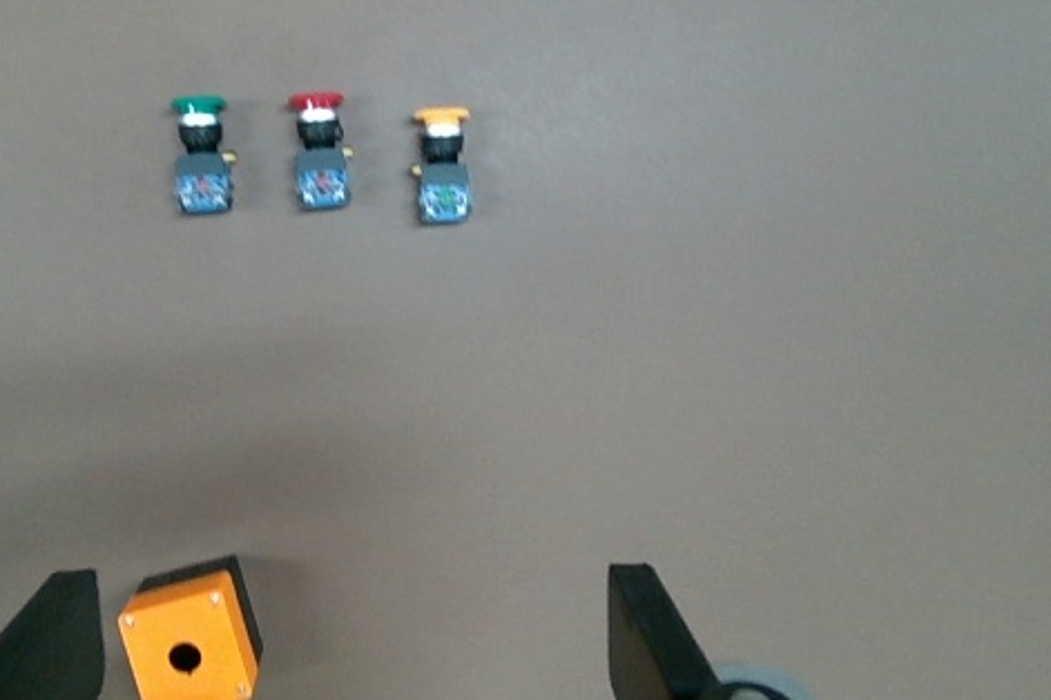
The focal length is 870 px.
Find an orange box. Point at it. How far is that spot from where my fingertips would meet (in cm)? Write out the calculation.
Where the fingertips would meet: at (354, 582), depth: about 16.4 cm
Orange box: at (190, 634), depth: about 57.0 cm
Forward = object depth - fingertip depth = 57.0 - 16.4 = 40.6 cm
Right of the fingertips: about -13.6 cm
Down from the fingertips: about 18.3 cm
Straight-line distance = sqrt(forward^2 + right^2 + down^2) = sqrt(40.6^2 + (-13.6)^2 + 18.3^2) = 46.6 cm
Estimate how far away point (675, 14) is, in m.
0.61
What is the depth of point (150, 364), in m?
0.62
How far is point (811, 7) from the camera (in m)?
0.61
